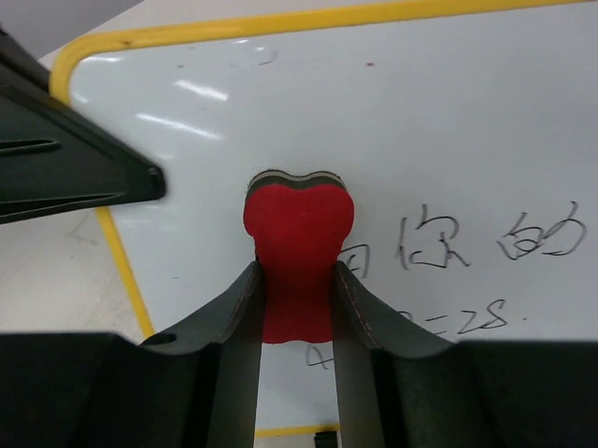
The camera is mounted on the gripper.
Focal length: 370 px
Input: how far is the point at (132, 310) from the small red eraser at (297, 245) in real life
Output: Approx. 198 mm
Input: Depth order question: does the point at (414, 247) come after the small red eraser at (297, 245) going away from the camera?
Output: Yes
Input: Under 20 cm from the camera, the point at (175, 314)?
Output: Yes
